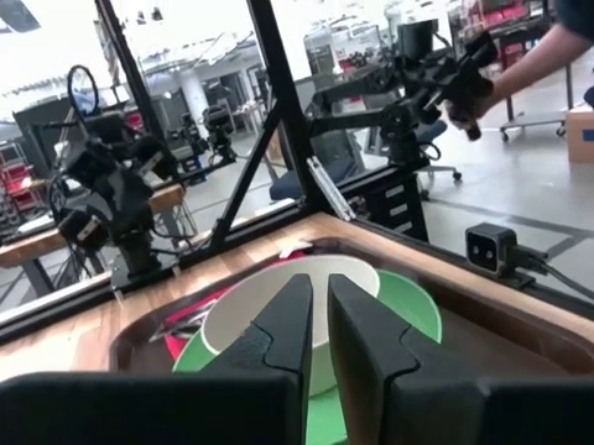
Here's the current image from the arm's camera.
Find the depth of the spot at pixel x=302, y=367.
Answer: 6.5 centimetres
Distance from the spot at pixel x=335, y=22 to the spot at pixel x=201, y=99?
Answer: 168.2 centimetres
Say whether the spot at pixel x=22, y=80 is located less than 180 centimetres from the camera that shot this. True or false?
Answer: False
